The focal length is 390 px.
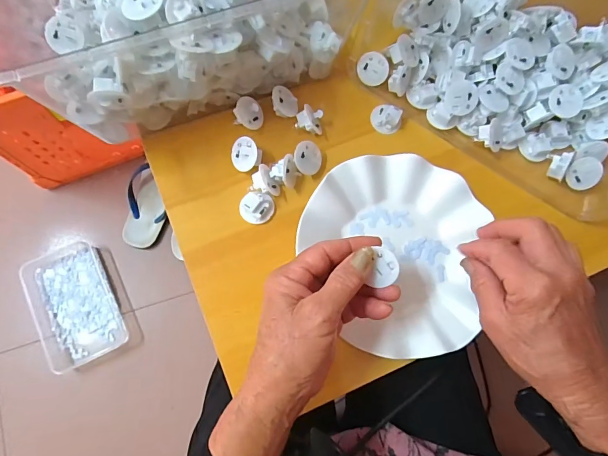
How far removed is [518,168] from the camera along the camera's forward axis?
16.24 inches

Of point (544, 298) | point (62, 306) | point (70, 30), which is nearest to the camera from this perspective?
point (544, 298)

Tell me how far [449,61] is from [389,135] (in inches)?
3.78

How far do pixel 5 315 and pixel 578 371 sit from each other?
986mm

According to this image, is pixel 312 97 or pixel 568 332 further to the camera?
pixel 312 97

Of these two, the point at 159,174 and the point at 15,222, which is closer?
the point at 159,174

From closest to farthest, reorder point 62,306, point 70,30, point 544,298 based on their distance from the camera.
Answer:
point 544,298 < point 70,30 < point 62,306

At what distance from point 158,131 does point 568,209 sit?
0.42 metres

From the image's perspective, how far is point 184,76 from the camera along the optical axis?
1.050ft

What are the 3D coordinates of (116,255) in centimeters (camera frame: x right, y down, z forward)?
(-40.6, 5.9, 84.4)

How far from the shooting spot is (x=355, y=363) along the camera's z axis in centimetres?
35.8

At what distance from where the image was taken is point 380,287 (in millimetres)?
304

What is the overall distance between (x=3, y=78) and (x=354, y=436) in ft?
1.32

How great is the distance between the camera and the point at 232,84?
367mm

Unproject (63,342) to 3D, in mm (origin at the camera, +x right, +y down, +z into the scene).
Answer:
(-491, 234, 795)

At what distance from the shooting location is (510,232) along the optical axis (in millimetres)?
322

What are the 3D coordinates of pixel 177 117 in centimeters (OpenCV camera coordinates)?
(-13.0, -11.3, 40.0)

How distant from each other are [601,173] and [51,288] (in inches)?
37.13

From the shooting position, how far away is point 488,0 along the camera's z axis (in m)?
0.39

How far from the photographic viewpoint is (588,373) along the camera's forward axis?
0.27 m

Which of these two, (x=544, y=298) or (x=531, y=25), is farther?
(x=531, y=25)

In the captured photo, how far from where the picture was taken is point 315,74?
0.41m

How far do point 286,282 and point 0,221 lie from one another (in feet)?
2.84
